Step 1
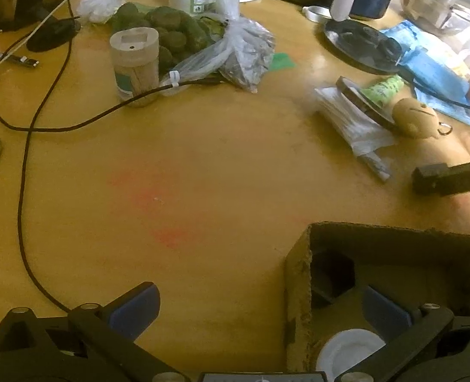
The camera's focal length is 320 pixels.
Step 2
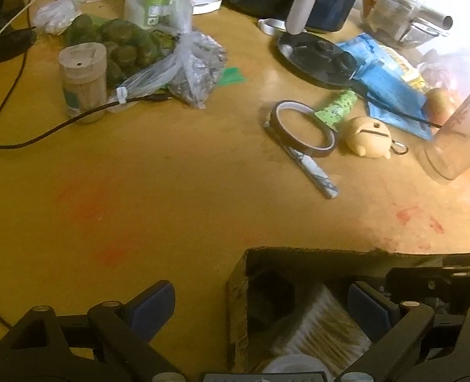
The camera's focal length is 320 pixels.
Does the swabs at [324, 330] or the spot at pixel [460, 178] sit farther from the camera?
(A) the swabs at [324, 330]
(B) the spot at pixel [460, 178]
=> B
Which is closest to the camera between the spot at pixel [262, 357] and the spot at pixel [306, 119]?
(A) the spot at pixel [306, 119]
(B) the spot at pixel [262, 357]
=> B
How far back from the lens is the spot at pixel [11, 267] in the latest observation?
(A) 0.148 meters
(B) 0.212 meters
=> B
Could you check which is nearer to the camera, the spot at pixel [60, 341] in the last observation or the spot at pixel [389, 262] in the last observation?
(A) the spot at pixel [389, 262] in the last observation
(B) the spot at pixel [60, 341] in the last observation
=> B
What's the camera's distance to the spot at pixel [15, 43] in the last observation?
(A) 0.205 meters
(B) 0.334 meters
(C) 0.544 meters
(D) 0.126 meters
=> B
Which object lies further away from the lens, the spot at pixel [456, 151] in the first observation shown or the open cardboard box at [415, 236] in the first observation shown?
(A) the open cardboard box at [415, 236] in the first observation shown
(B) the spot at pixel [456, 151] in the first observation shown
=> B
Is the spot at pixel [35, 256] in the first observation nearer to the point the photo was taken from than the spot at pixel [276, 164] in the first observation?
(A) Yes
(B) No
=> A
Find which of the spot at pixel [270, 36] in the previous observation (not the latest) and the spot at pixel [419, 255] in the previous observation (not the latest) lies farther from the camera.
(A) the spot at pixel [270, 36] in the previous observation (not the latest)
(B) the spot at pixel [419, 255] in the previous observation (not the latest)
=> A
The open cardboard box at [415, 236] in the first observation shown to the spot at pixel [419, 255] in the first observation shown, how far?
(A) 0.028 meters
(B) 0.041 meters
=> B
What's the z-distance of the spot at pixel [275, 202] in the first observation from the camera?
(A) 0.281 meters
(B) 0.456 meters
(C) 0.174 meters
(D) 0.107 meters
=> A
